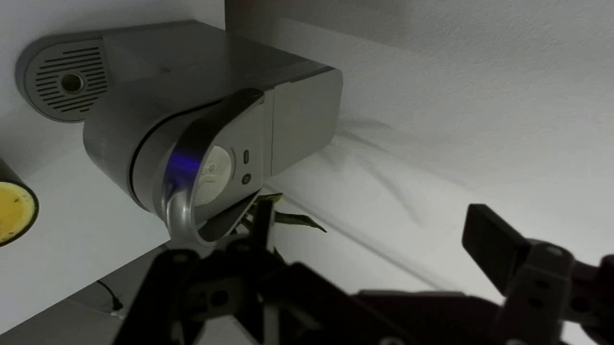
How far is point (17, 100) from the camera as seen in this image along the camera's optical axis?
0.420 metres

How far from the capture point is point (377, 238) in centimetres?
81.7

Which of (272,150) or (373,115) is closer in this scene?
(272,150)

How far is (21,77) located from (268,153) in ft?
0.955

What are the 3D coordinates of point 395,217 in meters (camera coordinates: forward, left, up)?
(0.756, -0.190, -0.093)

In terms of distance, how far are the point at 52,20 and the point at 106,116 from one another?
209 mm

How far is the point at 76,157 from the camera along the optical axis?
502 mm

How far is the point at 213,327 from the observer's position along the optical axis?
1032 millimetres

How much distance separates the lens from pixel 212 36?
1.528ft

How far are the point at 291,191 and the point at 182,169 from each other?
679 mm

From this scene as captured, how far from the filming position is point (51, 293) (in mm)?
573

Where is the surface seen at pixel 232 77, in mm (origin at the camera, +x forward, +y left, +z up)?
(363, 78, 100)

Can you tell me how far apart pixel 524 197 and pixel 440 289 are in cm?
29.1

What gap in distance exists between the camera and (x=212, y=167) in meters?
0.320

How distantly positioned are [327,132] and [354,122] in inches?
10.22

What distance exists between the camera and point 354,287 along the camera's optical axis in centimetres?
94.7

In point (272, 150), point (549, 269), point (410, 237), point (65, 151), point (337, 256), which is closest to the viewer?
point (549, 269)

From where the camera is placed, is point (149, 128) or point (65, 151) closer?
point (149, 128)

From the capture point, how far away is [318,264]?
1006 millimetres

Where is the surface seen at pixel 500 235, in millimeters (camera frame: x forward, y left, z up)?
(132, -72, -23)

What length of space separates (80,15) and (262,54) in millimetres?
227

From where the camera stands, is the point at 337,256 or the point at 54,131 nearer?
the point at 54,131

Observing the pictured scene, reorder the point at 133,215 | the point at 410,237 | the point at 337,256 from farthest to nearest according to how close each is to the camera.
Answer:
the point at 337,256 > the point at 410,237 > the point at 133,215
